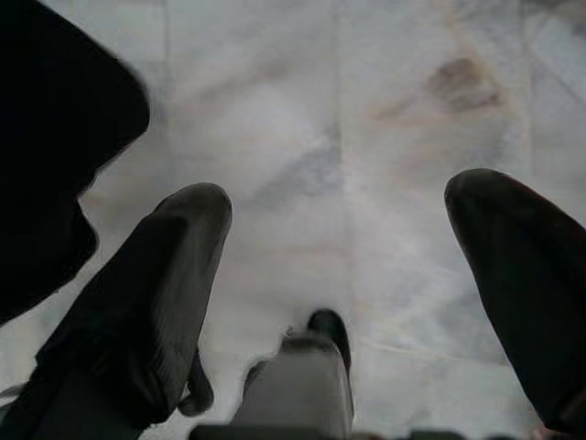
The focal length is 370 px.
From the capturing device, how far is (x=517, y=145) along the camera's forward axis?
0.638 meters

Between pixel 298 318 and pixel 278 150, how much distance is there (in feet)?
0.975

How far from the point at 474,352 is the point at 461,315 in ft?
0.205

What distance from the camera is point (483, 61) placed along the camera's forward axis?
644 millimetres

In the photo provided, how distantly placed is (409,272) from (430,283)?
0.127ft

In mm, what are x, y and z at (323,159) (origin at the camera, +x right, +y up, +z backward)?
(54, 99, -661)

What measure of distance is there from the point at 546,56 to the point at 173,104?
66.9 centimetres

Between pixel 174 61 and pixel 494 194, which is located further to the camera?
pixel 174 61

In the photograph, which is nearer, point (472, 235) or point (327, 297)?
point (472, 235)

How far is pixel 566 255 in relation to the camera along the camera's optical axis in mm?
63

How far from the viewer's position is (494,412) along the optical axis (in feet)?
1.968

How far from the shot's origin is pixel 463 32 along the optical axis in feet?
2.114

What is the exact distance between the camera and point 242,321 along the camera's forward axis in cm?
65.7

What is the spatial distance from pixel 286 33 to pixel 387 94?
215 mm

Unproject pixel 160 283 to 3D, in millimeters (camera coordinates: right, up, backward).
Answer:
(-23, -12, -63)

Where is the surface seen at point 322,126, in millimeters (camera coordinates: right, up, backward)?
(53, 160, -662)

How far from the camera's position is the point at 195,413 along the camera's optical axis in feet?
2.173

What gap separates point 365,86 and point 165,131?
37.8cm

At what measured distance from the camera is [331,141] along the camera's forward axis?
66.0cm

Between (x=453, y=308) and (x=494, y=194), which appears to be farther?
(x=453, y=308)

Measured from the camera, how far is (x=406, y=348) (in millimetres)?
621
